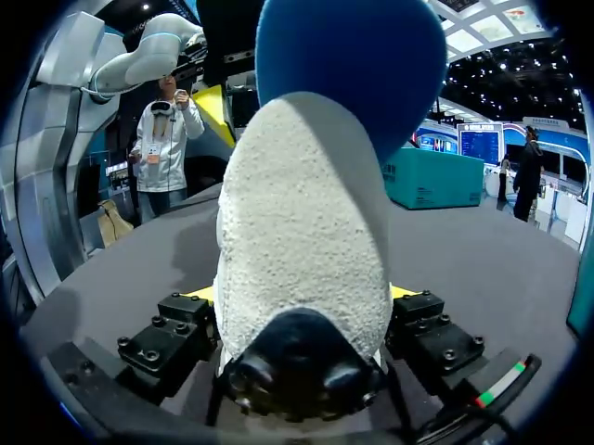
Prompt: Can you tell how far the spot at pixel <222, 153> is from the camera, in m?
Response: The depth is 2.416 meters.

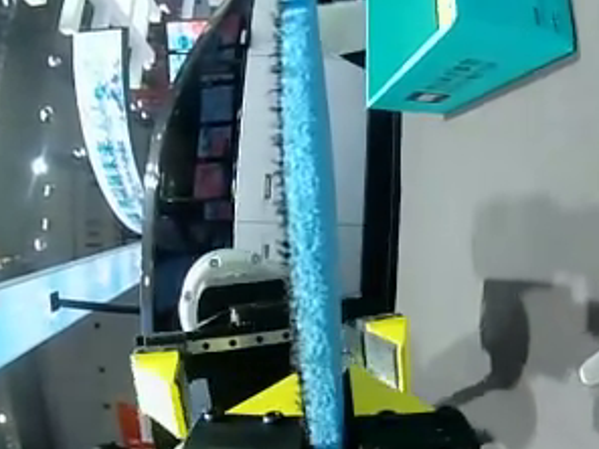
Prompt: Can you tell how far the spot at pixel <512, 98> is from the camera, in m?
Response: The depth is 0.469 meters.

